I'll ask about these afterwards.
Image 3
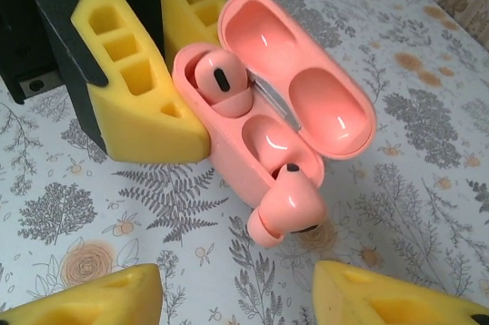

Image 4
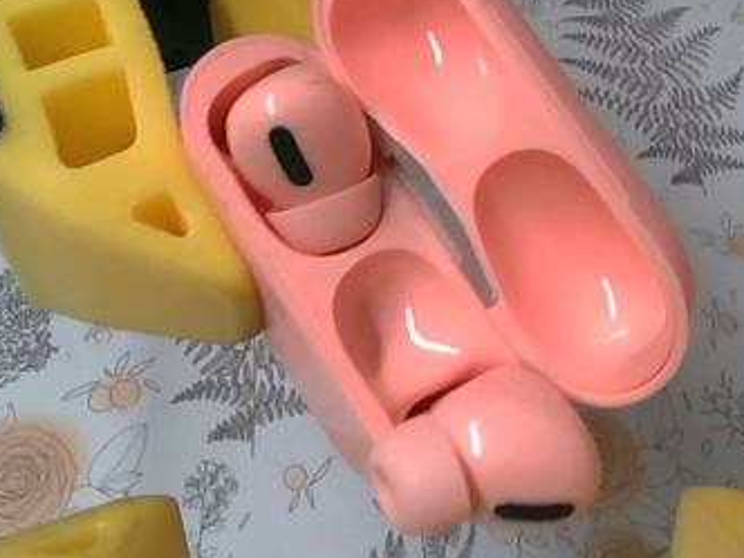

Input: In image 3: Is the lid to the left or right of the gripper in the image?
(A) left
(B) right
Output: (B)
